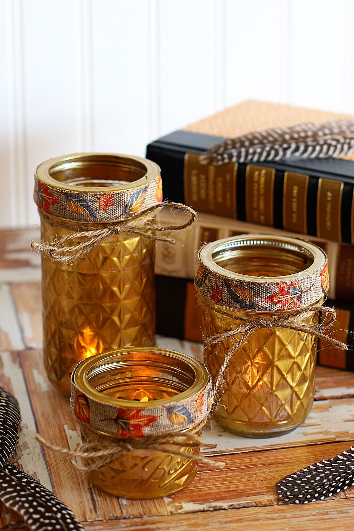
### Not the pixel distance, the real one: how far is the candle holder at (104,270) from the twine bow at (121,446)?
120 millimeters

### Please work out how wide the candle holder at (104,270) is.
65 millimeters

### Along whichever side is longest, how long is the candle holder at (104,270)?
141 millimeters

